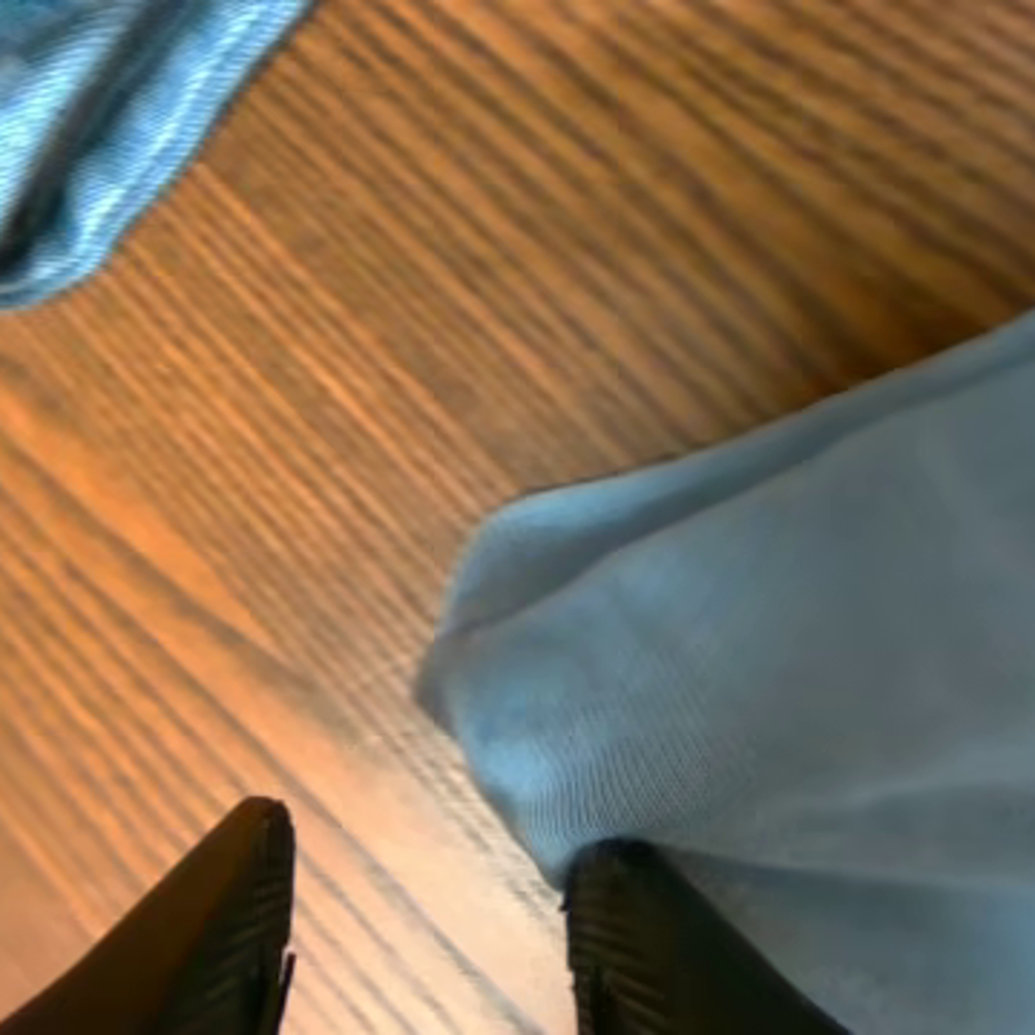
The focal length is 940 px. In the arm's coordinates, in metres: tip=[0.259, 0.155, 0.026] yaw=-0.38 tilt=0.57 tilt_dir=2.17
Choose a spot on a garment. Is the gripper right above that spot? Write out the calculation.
Garment: at (909, 656)
Spot straight below the gripper: (530, 755)
Gap right in the image ≈ 0.043 m
Gap up in the image ≈ 0.020 m
Image right, in the arm's axes = (cos(yaw), sin(yaw)) = (cos(-0.38), sin(-0.38)) = (0.929, -0.371)
Image up, in the arm's axes = (-sin(yaw), cos(yaw)) = (0.371, 0.929)
Move = gap right × image right + gap up × image up = 0.043 × (0.929, -0.371) + 0.020 × (0.371, 0.929) = (0.047, 0.003) m
New position = tip + move = (0.259, 0.155) + (0.047, 0.003) = (0.306, 0.158) m
Length of the move = √(0.047² + 0.003²) = 0.047 m
Lined up (within 0.02 m)? 0.047 ≥ 0.02, so no
